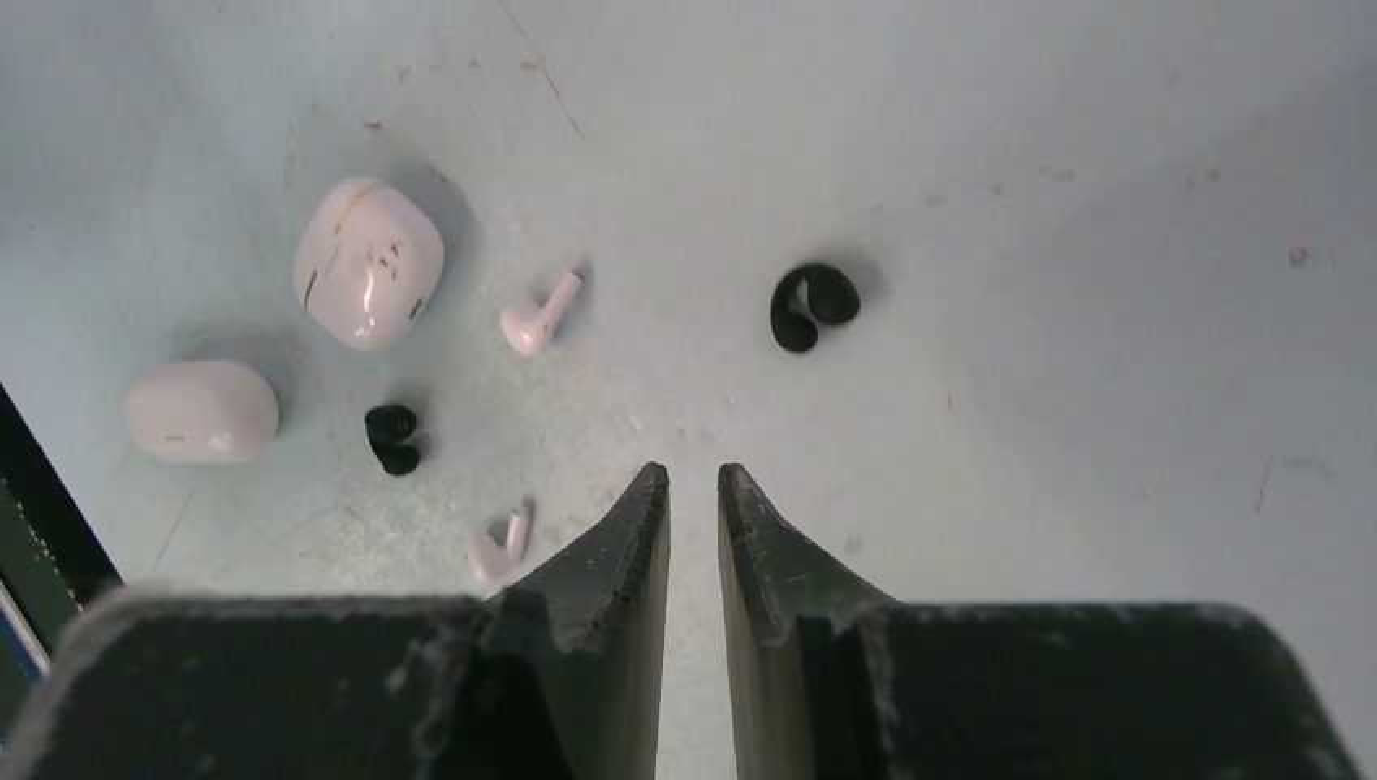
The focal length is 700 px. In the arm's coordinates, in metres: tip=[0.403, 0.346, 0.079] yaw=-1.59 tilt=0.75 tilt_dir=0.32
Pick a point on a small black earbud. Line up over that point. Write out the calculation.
Small black earbud: pixel (828, 293)
Where the gripper would land: (762, 408)
Offset right in the picture: about 0.020 m
Offset up in the picture: about 0.036 m
Picture right, in the arm's axes = (cos(yaw), sin(yaw)) = (cos(-1.59), sin(-1.59)) = (-0.019, -1.000)
Picture up, in the arm's axes = (-sin(yaw), cos(yaw)) = (1.000, -0.019)
Move = offset right * picture right + offset up * picture up = 0.020 * (-0.019, -1.000) + 0.036 * (1.000, -0.019) = (0.036, -0.021) m
New position = tip + move = (0.403, 0.346) + (0.036, -0.021) = (0.439, 0.325) m
Length of the move = sqrt(0.036^2 + (-0.021)^2) = 0.042 m
Lined up to begin with (within 0.02 m)? 0.042 >= 0.02, so no
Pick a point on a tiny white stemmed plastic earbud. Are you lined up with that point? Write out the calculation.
Tiny white stemmed plastic earbud: pixel (528, 320)
Where the gripper would land: (762, 408)
Offset right in the picture: about -0.074 m
Offset up in the picture: about 0.027 m
Picture right, in the arm's axes = (cos(yaw), sin(yaw)) = (cos(-1.59), sin(-1.59)) = (-0.019, -1.000)
Picture up, in the arm's axes = (-sin(yaw), cos(yaw)) = (1.000, -0.019)
Move = offset right * picture right + offset up * picture up = -0.074 * (-0.019, -1.000) + 0.027 * (1.000, -0.019) = (0.028, 0.073) m
New position = tip + move = (0.403, 0.346) + (0.028, 0.073) = (0.431, 0.419) m
Length of the move = sqrt(0.028^2 + 0.073^2) = 0.078 m
Lined up (within 0.02 m)? 0.078 >= 0.02, so no
